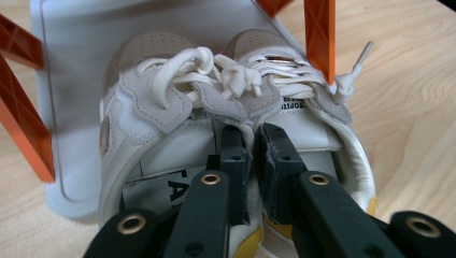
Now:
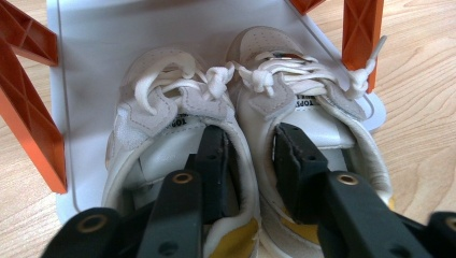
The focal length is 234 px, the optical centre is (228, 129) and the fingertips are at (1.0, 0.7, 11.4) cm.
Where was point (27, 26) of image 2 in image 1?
[13, 32]
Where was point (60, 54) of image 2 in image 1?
[45, 58]
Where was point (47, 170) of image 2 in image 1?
[37, 161]
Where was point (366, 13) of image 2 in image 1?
[322, 14]
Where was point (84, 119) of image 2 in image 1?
[69, 117]
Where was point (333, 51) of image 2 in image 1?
[301, 50]
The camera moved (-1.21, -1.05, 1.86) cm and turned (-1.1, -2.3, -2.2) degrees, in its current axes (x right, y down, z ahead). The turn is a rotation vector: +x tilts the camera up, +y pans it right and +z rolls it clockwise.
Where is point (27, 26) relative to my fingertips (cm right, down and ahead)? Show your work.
In image 1: (13, 32)
Lens distortion: small
Without the rotation = (13, 32) rotated by (1.1, 2.3, 2.2) degrees = (32, 22)
Parallax in x = 32 − 27 = 5 px, too small to triangulate
Estimated depth ≈ 16.0 cm
Right of the camera = (x − centre x) × depth / focal length = (27 − 228) × 16.0 / 234 = -13.7 cm
Down from the camera = (y − centre y) × depth / focal length = (26 − 129) × 16.0 / 234 = -7.0 cm
Offset = (right, down, depth) − fingertips = (-13.7, -7.0, 16.0) − (1.0, 0.7, 11.4) = (-14.7, -7.7, 4.6) cm
If I closed now, would that point be between the fingertips? no
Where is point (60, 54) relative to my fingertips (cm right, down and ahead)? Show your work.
In image 1: (45, 58)
Lens distortion: small
Without the rotation = (45, 58) rotated by (1.1, 2.3, 2.2) degrees = (61, 49)
Parallax in y = 49 − 54 = -5 px, too small to triangulate
Estimated depth ≈ 19.7 cm
Right of the camera = (x − centre x) × depth / focal length = (60 − 228) × 19.7 / 234 = -14.1 cm
Down from the camera = (y − centre y) × depth / focal length = (54 − 129) × 19.7 / 234 = -6.3 cm
Offset = (right, down, depth) − fingertips = (-14.1, -6.3, 19.7) − (1.0, 0.7, 11.4) = (-15.1, -7.0, 8.3) cm
If I closed now, would that point be between the fingertips? no
